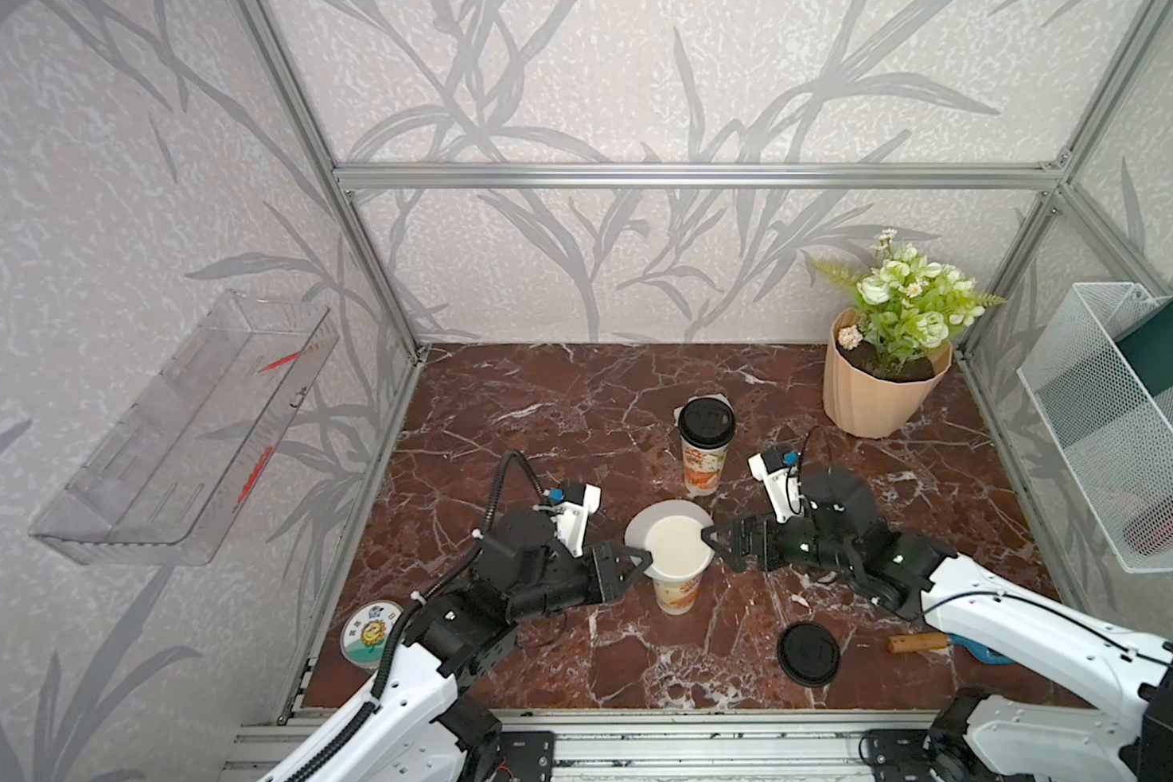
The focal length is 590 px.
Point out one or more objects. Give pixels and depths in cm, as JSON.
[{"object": "near printed paper cup", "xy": [704, 466], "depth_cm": 91.9}, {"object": "left black cup lid", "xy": [703, 422], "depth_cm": 88.1}, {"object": "pink ribbed flower pot", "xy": [865, 394], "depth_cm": 97.2}, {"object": "green white artificial flowers", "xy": [907, 305], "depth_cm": 85.5}, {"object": "dark green card", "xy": [1164, 349], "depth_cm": 73.3}]
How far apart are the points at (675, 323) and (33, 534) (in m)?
0.960
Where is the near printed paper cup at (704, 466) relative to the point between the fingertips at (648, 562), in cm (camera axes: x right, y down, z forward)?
8.4, -10.0, 17.5
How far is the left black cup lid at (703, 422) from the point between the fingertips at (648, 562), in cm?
23.3
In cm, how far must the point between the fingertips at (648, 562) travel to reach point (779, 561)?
16.4
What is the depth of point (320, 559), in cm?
96.2
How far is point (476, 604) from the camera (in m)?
0.600
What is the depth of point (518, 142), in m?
0.939
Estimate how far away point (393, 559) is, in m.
0.938
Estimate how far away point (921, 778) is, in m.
0.738
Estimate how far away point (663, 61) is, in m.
0.850
